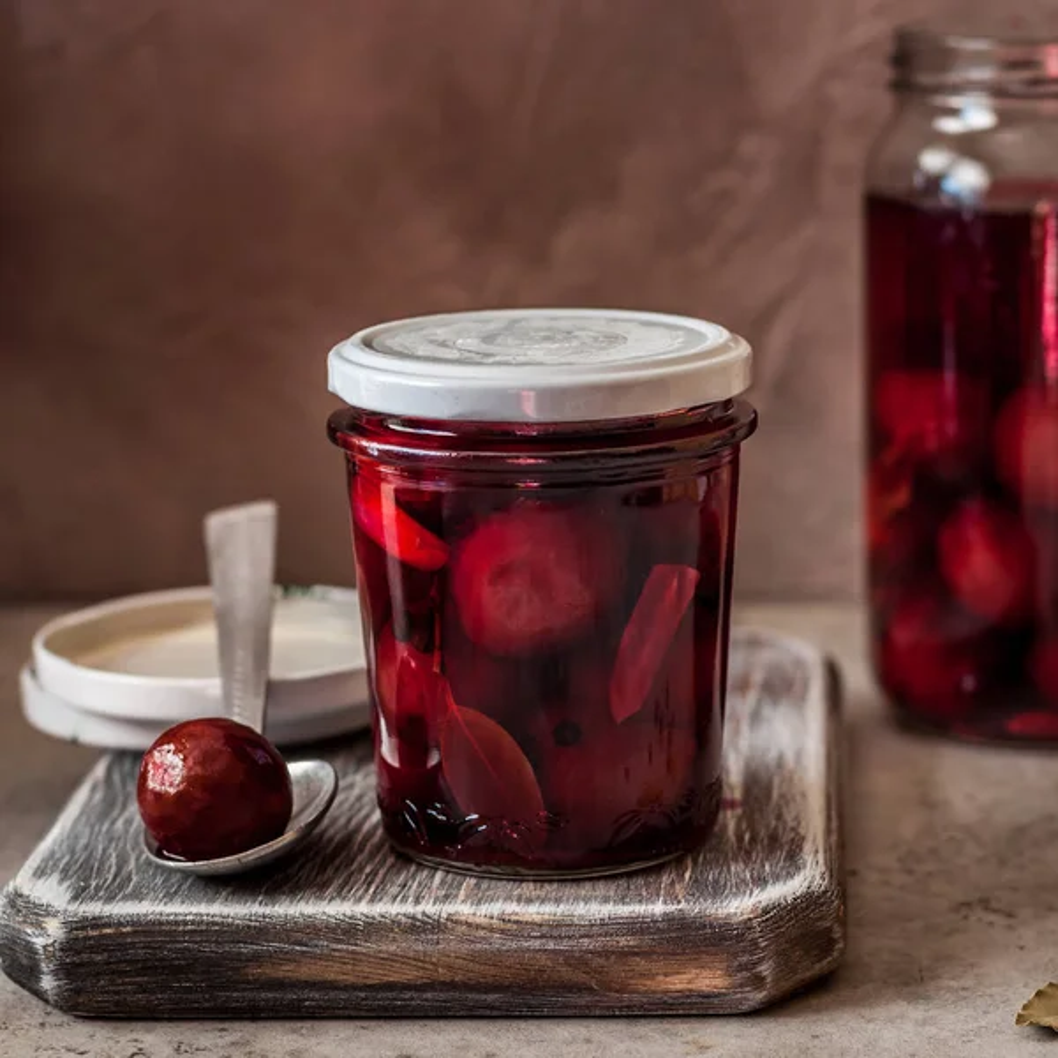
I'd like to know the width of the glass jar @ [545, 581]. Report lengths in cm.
7.2 cm
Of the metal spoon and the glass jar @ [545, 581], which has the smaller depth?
the glass jar
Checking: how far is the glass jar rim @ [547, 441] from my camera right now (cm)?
52.1 cm
